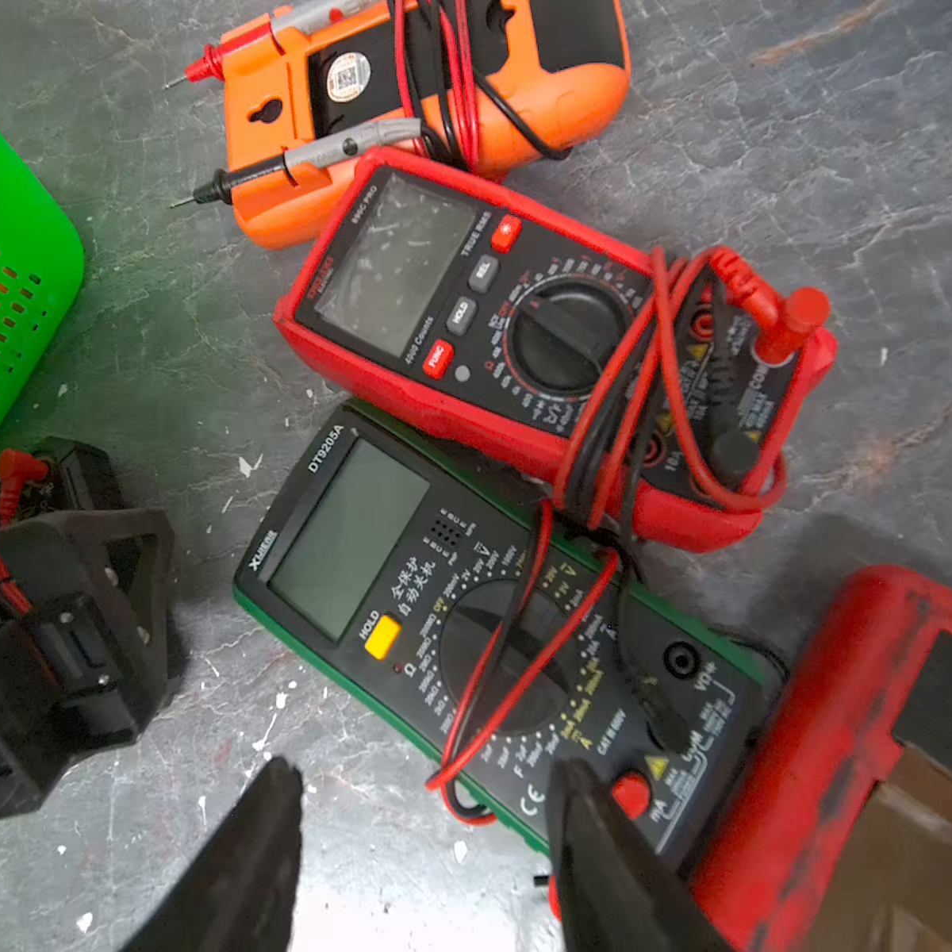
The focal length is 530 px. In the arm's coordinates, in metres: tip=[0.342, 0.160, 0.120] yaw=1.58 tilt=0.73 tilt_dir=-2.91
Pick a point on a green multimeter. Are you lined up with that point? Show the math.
Green multimeter: pixel (383, 563)
Where the gripper would land if it went straight down: (478, 717)
Offset right in the picture ~ -0.034 m
Offset up in the picture ~ 0.044 m
Picture right, in the arm's axes = (cos(yaw), sin(yaw)) = (cos(1.58), sin(1.58)) = (-0.009, 1.000)
Picture up, in the arm's axes = (-sin(yaw), cos(yaw)) = (-1.000, -0.009)
Move = offset right * picture right + offset up * picture up = -0.034 * (-0.009, 1.000) + 0.044 * (-1.000, -0.009) = (-0.044, -0.034) m
Target = tip + move = (0.342, 0.160) + (-0.044, -0.034) = (0.298, 0.126) m
Distance to move = sqrt((-0.044)**2 + (-0.034)**2) = 0.056 m
Lined up (within 0.02 m)? 0.056 >= 0.02, so no
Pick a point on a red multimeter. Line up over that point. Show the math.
Red multimeter: pixel (462, 305)
Where the gripper would land if it went straight down: (478, 717)
Offset right in the picture ~ -0.002 m
Offset up in the picture ~ 0.120 m
Picture right, in the arm's axes = (cos(yaw), sin(yaw)) = (cos(1.58), sin(1.58)) = (-0.009, 1.000)
Picture up, in the arm's axes = (-sin(yaw), cos(yaw)) = (-1.000, -0.009)
Move = offset right * picture right + offset up * picture up = -0.002 * (-0.009, 1.000) + 0.120 * (-1.000, -0.009) = (-0.120, -0.003) m
Target = tip + move = (0.342, 0.160) + (-0.120, -0.003) = (0.222, 0.157) m
Distance to move = sqrt((-0.120)**2 + (-0.003)**2) = 0.120 m
Already lined up (within 0.02 m)? 0.120 >= 0.02, so no
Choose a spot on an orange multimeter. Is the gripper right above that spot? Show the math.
Orange multimeter: pixel (304, 64)
Where the gripper would land if it went straight down: (478, 717)
Offset right in the picture ~ -0.071 m
Offset up in the picture ~ 0.239 m
Picture right, in the arm's axes = (cos(yaw), sin(yaw)) = (cos(1.58), sin(1.58)) = (-0.009, 1.000)
Picture up, in the arm's axes = (-sin(yaw), cos(yaw)) = (-1.000, -0.009)
Move = offset right * picture right + offset up * picture up = -0.071 * (-0.009, 1.000) + 0.239 * (-1.000, -0.009) = (-0.238, -0.073) m
Target = tip + move = (0.342, 0.160) + (-0.238, -0.073) = (0.104, 0.087) m
Distance to move = sqrt((-0.238)**2 + (-0.073)**2) = 0.249 m
Lined up (within 0.02 m)? 0.249 >= 0.02, so no
